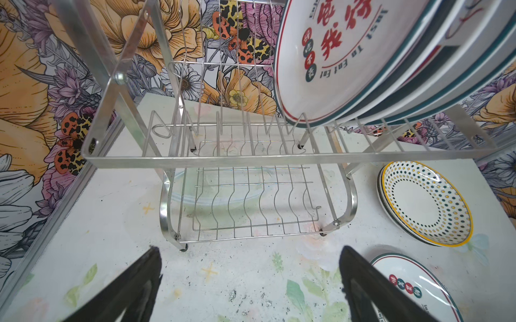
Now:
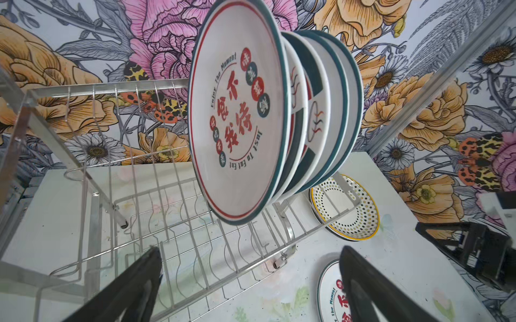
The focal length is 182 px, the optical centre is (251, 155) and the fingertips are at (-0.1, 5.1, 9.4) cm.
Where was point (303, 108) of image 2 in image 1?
out of view
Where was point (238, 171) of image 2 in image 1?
[331, 78]
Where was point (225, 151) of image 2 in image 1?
[317, 62]
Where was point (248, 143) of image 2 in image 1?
[358, 35]
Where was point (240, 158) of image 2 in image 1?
[339, 60]
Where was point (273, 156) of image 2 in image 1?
[400, 34]
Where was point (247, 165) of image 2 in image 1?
[348, 64]
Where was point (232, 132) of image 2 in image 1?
[335, 33]
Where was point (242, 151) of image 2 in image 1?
[344, 50]
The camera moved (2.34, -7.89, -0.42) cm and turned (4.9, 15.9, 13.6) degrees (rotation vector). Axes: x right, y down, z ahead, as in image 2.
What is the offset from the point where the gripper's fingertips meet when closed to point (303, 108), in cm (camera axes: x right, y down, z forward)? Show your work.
In image 1: out of view, so can't triangulate
Depth ≈ 13.5 cm
Right of the camera ≈ 3.9 cm
Down from the camera ≈ -3.3 cm
Offset = (right, down, depth) − fingertips = (3.9, -3.3, 13.5) − (-0.1, 5.1, 9.4) = (4.0, -8.4, 4.1) cm
Between the fingers? no
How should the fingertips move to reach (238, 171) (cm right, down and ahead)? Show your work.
In image 1: (331, 78)
Lens distortion: small
With the camera's turn undone = (331, 78) rotated by (-4.9, -15.9, -13.6) degrees = (259, 91)
Disparity in y = 91 − 171 = -80 px
Pixels from centre = 91 − 155 = -64 px
Depth = (focal length × move down − pixels from centre × move ahead) ÷ disparity = (182 × (-7.89) − (-64) × (-0.42)) ÷ (-80) = (-1435.98 − 26.88) ÷ (-80) = -1462.86 ÷ (-80) = 18.3 cm
Right of the camera = (x − centre x) × depth ÷ focal length = (238 − 251) × 18.3 ÷ 182 = -1.3 cm
Down from the camera = (y − centre y) × depth ÷ focal length = (171 − 155) × 18.3 ÷ 182 = 1.6 cm
Offset = (right, down, depth) − fingertips = (-1.3, 1.6, 18.3) − (-0.1, 5.1, 9.4) = (-1.2, -3.5, 8.9) cm
Between the fingers? no
